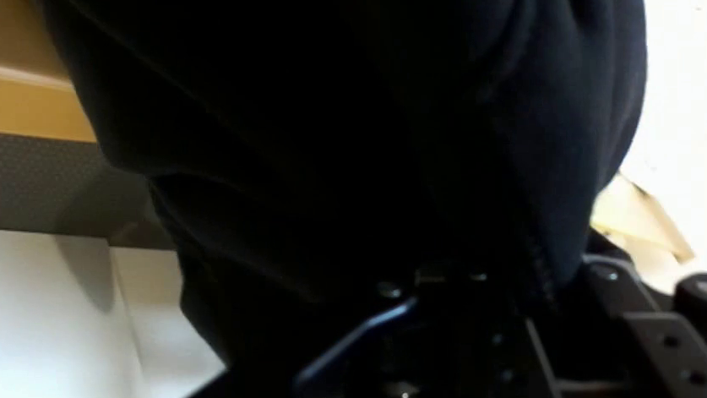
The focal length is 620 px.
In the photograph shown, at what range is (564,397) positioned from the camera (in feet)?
0.305

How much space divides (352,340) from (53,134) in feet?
2.644

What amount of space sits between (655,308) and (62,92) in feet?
2.513

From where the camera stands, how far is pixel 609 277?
12.5 cm

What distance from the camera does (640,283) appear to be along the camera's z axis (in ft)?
0.406

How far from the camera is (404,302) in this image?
120 mm

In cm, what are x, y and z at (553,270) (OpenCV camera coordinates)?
(4.2, 1.5, 12.9)

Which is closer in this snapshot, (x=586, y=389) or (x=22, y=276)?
(x=586, y=389)

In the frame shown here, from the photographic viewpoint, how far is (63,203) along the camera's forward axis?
234.5 cm

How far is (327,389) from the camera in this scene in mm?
101

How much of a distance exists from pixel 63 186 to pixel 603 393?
2407mm

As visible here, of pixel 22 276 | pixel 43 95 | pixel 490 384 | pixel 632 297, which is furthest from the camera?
pixel 22 276

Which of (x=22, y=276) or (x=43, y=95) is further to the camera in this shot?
(x=22, y=276)

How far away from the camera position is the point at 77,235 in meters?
2.564

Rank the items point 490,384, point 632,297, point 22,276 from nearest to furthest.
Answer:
point 490,384, point 632,297, point 22,276

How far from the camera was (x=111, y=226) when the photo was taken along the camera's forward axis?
8.538 feet

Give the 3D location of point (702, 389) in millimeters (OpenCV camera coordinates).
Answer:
(49, 27, 85)

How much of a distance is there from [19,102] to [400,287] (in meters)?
0.744

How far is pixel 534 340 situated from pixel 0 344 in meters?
2.402

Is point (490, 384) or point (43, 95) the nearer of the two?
point (490, 384)

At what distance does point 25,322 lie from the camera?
223.6cm

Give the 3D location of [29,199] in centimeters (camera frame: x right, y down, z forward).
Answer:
(-112.3, -0.1, 224.6)

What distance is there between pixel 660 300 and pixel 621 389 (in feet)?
0.103
